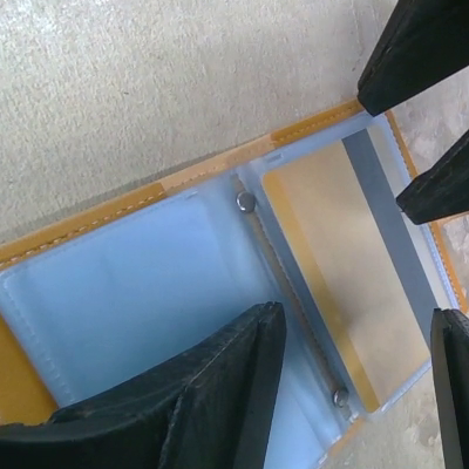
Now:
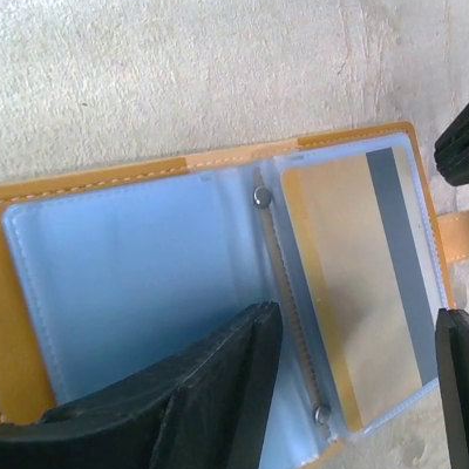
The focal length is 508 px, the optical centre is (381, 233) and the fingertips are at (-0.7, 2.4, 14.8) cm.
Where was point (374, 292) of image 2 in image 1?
[376, 284]
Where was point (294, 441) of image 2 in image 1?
[321, 422]
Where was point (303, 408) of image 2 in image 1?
[321, 393]
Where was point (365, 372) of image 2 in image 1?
[376, 358]
